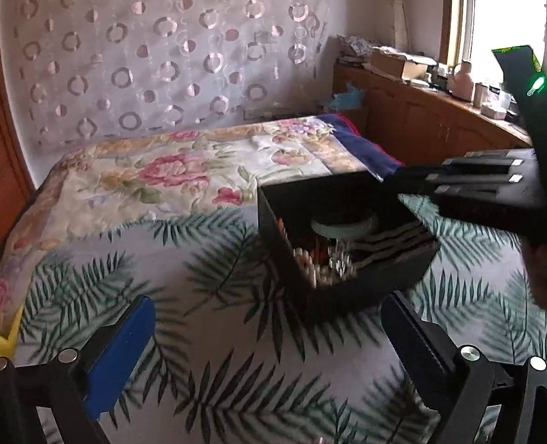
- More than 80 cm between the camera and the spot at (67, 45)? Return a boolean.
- True
